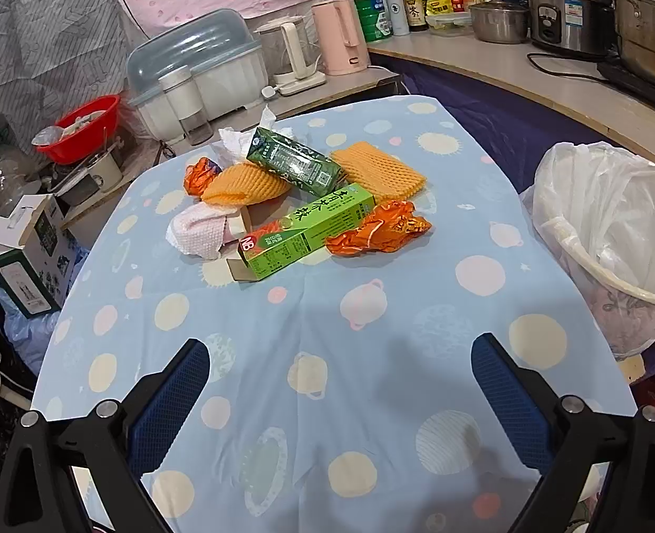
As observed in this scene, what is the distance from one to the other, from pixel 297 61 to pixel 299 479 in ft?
2.97

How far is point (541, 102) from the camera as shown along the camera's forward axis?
16.18 inches

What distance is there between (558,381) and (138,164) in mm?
1005

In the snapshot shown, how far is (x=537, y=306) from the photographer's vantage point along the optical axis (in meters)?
0.24

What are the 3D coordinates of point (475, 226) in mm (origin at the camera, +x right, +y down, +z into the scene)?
(154, -40, 312)

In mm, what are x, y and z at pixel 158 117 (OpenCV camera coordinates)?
(-454, -384, 711)

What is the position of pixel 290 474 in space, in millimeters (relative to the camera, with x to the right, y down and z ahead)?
(-28, 151, 200)

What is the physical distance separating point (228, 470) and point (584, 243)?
540 mm

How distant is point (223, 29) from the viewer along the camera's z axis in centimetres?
69.1

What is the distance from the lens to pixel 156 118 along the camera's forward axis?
0.71m

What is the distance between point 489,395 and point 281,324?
0.22 meters

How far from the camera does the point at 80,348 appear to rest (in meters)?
0.33

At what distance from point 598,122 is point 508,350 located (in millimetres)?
396

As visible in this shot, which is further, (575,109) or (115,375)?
(575,109)

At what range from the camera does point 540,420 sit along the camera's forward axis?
0.06 metres

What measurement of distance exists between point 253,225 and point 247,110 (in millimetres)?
588

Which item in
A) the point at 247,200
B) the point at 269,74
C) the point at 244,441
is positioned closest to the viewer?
the point at 244,441

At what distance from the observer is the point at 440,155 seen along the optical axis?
1.331ft

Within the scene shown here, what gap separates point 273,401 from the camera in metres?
0.24

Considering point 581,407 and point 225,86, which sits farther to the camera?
point 225,86

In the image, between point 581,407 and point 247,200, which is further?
point 247,200

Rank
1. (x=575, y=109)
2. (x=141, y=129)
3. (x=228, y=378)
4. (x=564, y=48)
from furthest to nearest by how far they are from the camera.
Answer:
1. (x=141, y=129)
2. (x=564, y=48)
3. (x=575, y=109)
4. (x=228, y=378)

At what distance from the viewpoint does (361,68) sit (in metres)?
0.84
